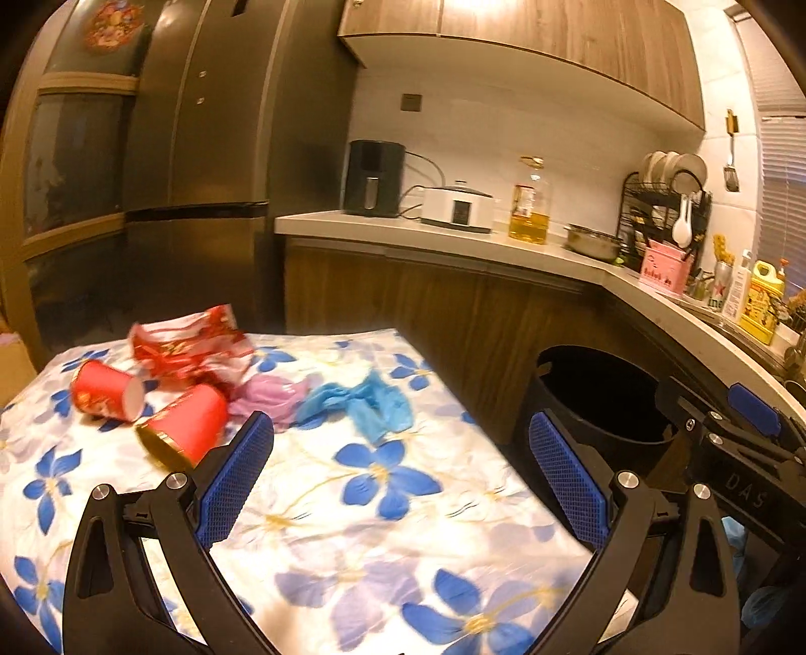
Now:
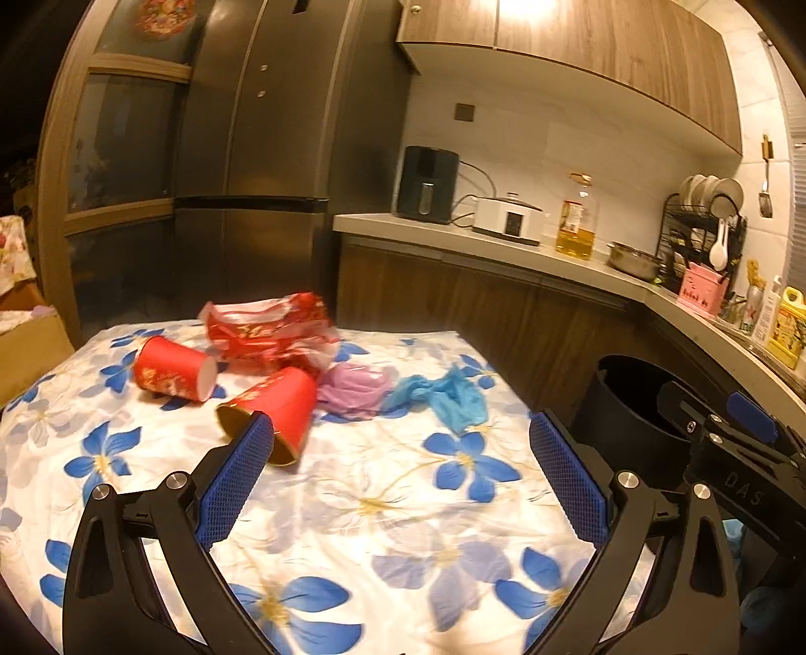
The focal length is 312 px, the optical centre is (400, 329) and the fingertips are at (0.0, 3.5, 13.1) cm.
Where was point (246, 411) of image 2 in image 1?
[155, 432]
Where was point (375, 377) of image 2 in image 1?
[286, 389]
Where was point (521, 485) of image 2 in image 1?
[439, 499]
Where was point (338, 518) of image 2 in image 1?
[243, 534]
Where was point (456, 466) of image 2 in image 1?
[368, 479]
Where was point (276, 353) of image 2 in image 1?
[190, 370]
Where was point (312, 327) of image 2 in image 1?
[219, 343]
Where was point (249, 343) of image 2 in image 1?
[171, 361]
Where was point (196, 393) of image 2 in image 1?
[125, 413]
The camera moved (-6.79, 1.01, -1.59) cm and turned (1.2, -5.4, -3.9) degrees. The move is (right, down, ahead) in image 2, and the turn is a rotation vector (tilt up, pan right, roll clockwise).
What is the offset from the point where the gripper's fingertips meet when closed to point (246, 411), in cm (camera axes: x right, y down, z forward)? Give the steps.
In image 1: (155, 432)
Lens distortion: too large to triangulate
Depth by eye ~ 22.3 cm
Right of the camera ~ -12.4 cm
Down from the camera ~ 6.6 cm
From the fingertips = (right, down, depth) - fingertips = (-12.4, 6.6, 22.3) - (0.0, 3.5, 13.1) = (-12.4, 3.1, 9.2) cm
Between the fingers? no
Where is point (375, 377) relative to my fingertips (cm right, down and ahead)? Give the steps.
In image 1: (286, 389)
Lens distortion: too large to triangulate
Depth by eye ~ 32.9 cm
Right of the camera = (x - centre x) * depth / focal length = (375 - 400) * 32.9 / 312 = -2.6 cm
Down from the camera = (y - centre y) * depth / focal length = (377 - 329) * 32.9 / 312 = 5.1 cm
From the fingertips = (right, down, depth) - fingertips = (-2.6, 5.1, 32.9) - (0.0, 3.5, 13.1) = (-2.6, 1.6, 19.8) cm
Between the fingers? no
